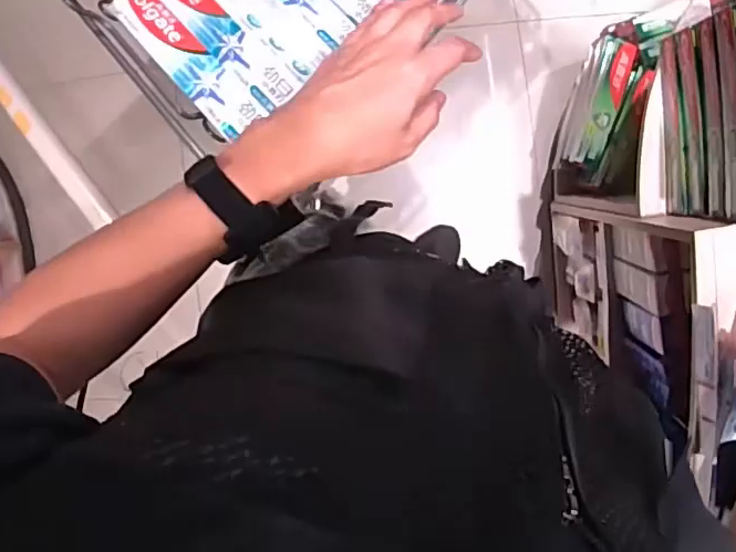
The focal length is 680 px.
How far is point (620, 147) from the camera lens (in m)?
1.176

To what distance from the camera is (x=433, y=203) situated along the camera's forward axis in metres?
1.592

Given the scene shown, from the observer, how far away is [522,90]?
1.488 metres

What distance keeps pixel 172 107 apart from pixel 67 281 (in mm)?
264

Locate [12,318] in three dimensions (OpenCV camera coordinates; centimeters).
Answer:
(-20.6, 3.0, 35.9)

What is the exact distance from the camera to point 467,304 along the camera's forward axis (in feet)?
1.309

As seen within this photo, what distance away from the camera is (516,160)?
1.517 meters

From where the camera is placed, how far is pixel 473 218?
1.570 meters

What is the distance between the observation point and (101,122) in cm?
150.5

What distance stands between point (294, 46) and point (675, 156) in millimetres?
586

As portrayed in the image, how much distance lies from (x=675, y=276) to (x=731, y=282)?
0.542 ft

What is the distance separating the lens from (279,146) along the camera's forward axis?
41.8 centimetres

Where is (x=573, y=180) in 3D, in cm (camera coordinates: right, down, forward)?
(43.5, -18.9, 137.7)

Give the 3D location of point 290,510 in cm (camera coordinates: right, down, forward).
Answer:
(-2.3, 7.6, 20.9)

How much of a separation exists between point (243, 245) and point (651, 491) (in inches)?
11.58

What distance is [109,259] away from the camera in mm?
380
